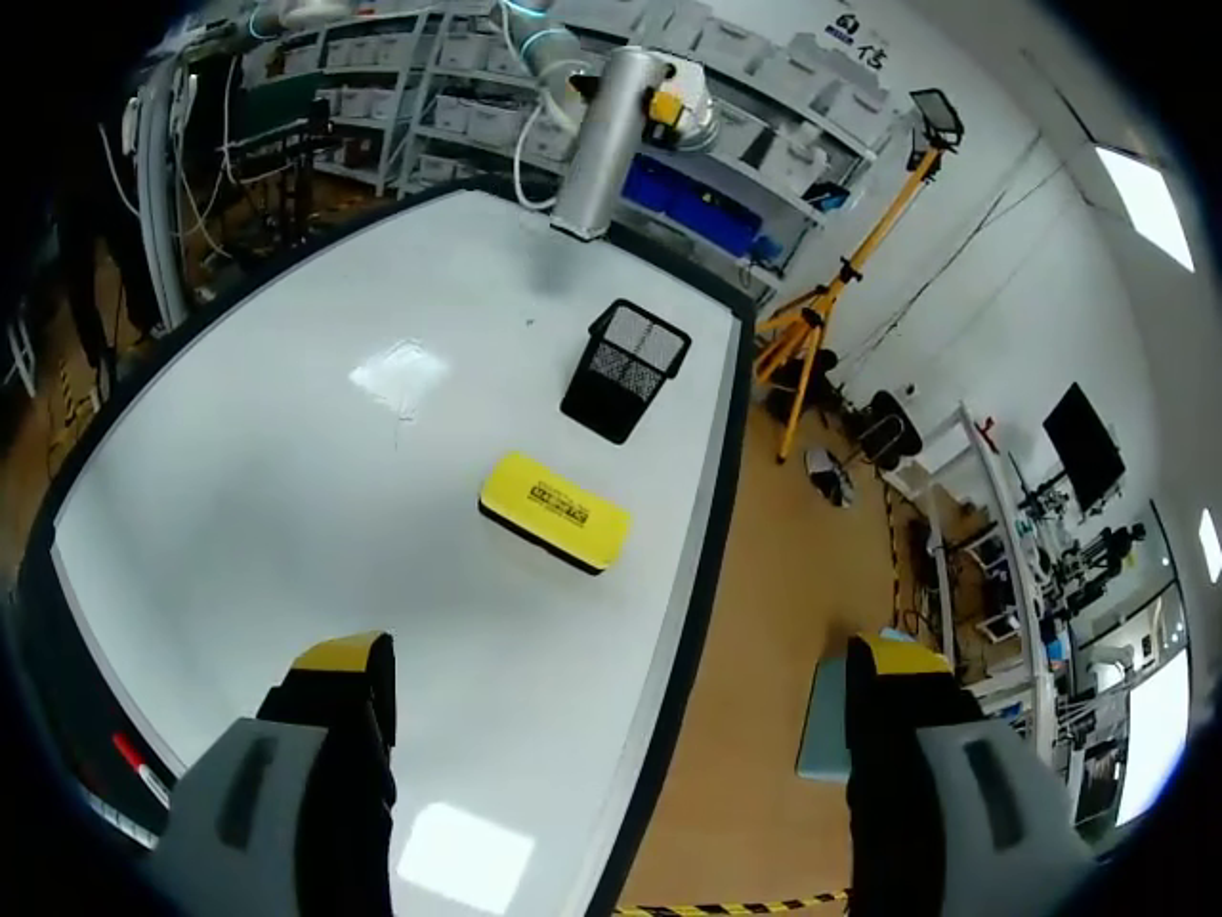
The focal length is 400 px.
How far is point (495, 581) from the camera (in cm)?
26.6
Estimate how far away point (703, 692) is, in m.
1.06
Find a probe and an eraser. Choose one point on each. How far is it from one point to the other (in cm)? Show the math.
Probe: pixel (594, 153), depth ≈ 25.8 cm
Eraser: pixel (554, 512), depth ≈ 28.5 cm
Difference in the image plane ≈ 29.2 cm
Depth difference = 28.5 - 25.8 = 2.7 cm
Distance = √(difference in the image plane² + depth difference²) = √(29.2² + 2.7²) = 29.3 cm
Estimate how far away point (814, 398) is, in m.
1.86
